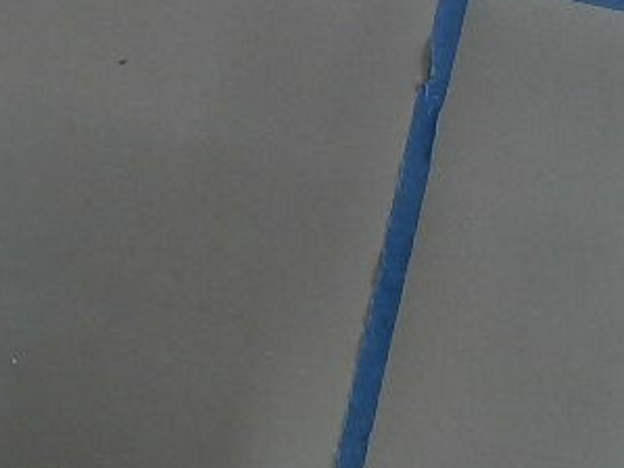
camera-to-spot at pixel (120, 5) distance:
34.2 cm
the spot at pixel (560, 322) camera depth:
33.9 cm
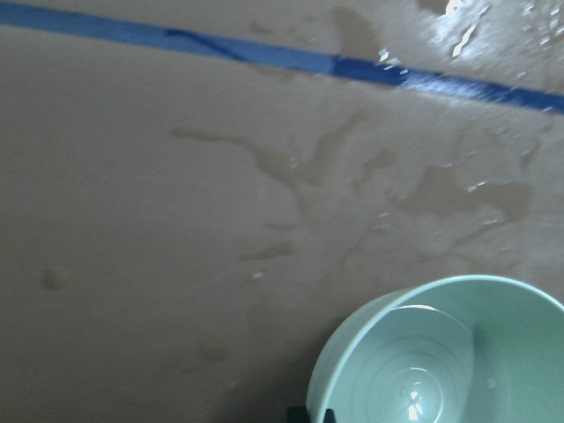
camera-to-green bowl located at (423, 352) distance:
18.4 cm
the spot at pixel (151, 196) camera depth:
17.0 cm
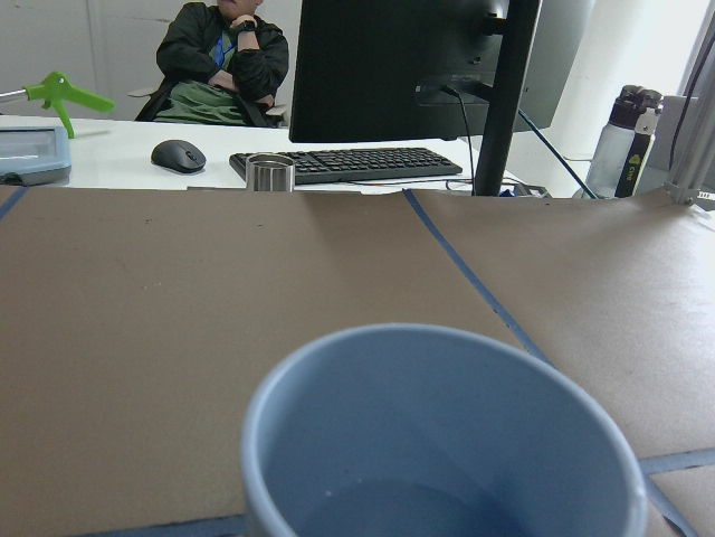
camera-to-spot at pixel (198, 82) distance:
185.4 cm
the spot at pixel (502, 140) camera depth:
70.7 cm
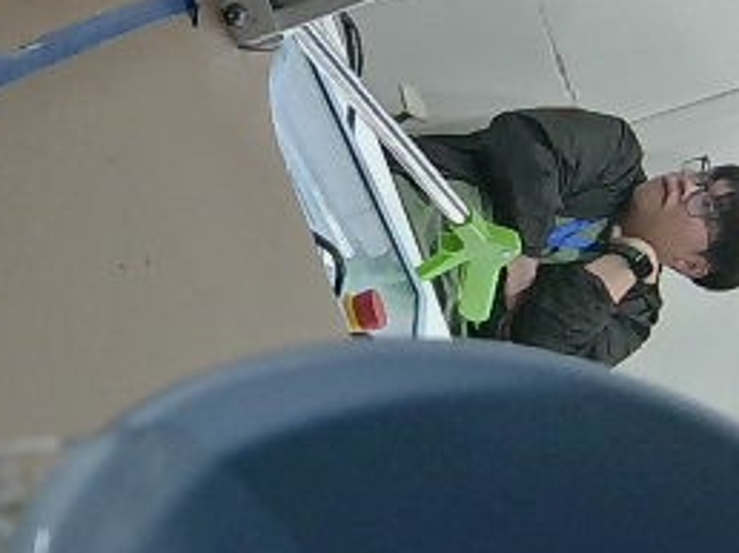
camera-to-spot at pixel (144, 78) distance:
48.8 cm
the spot at pixel (728, 147) camera depth:
254.7 cm
